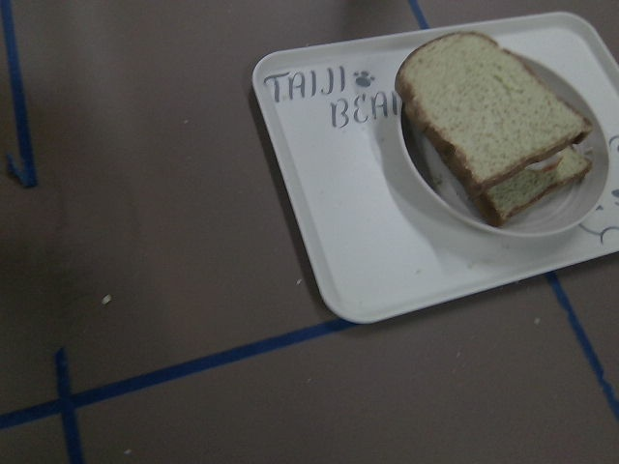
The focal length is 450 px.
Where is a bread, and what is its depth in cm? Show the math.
Position in the image: (490, 118)
Edge pixels: (435, 39), (532, 162)
Size in pixels = √((532 − 435)² + (162 − 39)²) = 157 px
Actual size ≈ 13.8 cm
Depth = focal length × actual size / size in pixels = 450 × 13.8 / 157 = 39.6 cm
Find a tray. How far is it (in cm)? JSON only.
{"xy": [390, 255], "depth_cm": 37.4}
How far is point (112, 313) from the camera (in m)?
0.336
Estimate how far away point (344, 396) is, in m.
0.336
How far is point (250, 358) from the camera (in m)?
0.336
